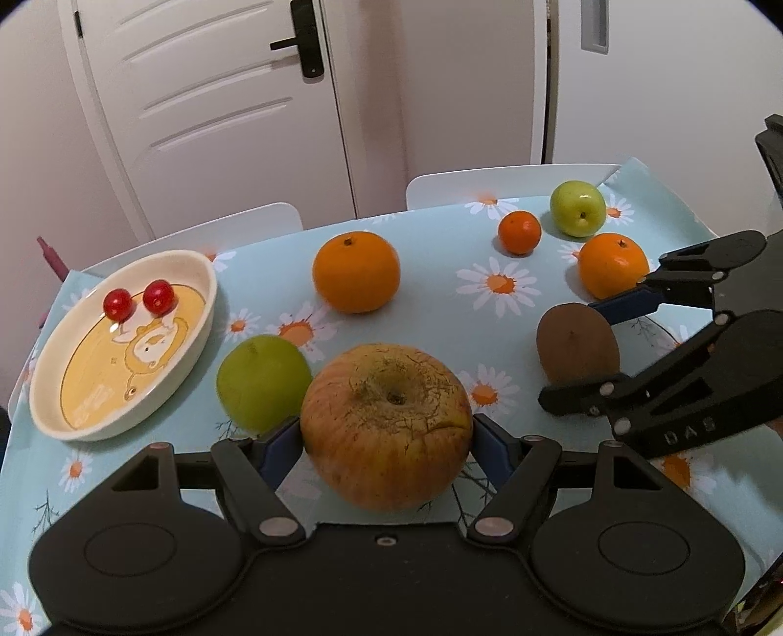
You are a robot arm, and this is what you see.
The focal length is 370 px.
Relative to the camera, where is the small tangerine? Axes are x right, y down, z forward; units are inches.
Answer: (4.2, -3.4, 10.7)
